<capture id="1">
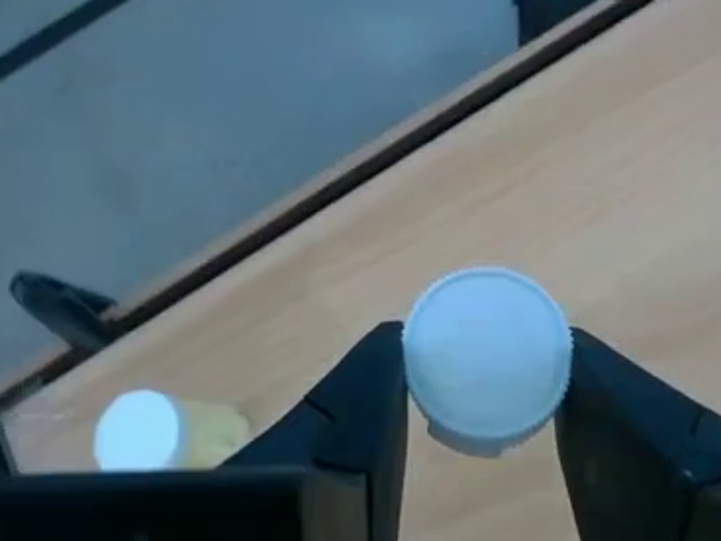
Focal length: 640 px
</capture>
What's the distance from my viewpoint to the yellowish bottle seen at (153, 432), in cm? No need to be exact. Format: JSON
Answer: {"result_cm": 19}
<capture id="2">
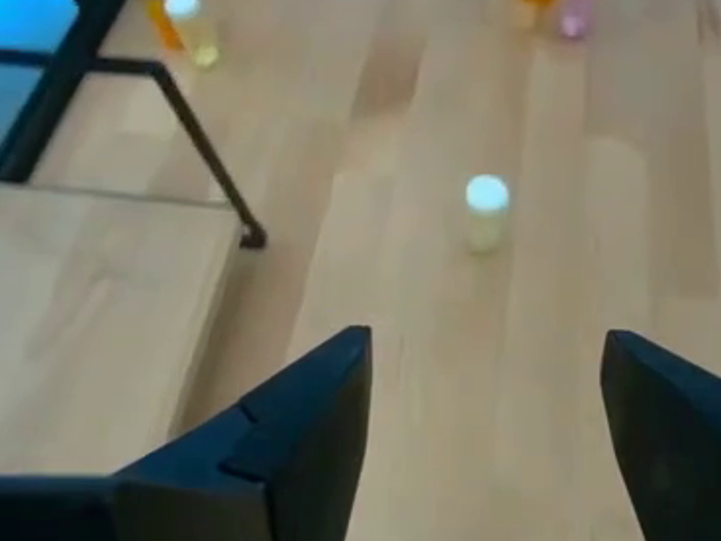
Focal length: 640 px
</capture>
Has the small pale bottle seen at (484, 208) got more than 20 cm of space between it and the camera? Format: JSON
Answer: {"result": true}
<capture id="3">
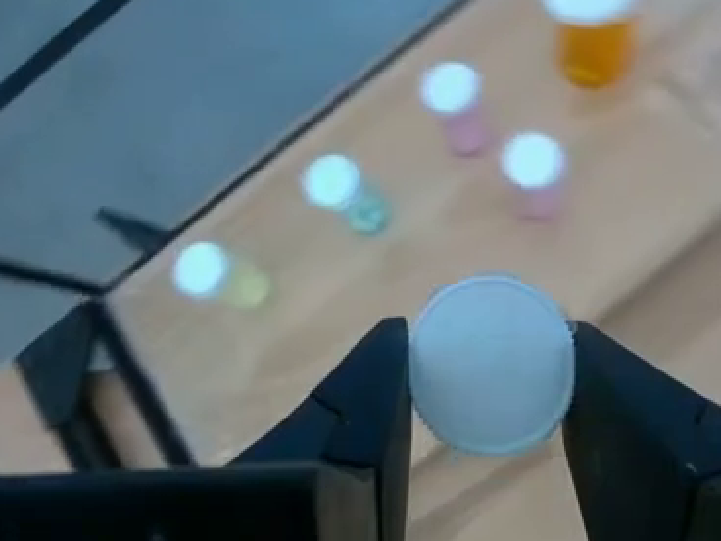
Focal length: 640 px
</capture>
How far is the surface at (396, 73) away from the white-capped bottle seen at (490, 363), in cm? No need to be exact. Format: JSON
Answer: {"result_cm": 32}
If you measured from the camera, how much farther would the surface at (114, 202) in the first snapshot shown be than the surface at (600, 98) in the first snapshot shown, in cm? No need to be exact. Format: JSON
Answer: {"result_cm": 111}
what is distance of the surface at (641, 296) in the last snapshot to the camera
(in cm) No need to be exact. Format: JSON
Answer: {"result_cm": 35}
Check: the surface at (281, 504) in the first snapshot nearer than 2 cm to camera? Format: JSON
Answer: {"result": false}
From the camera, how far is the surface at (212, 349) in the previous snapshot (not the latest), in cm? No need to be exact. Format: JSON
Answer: {"result_cm": 44}
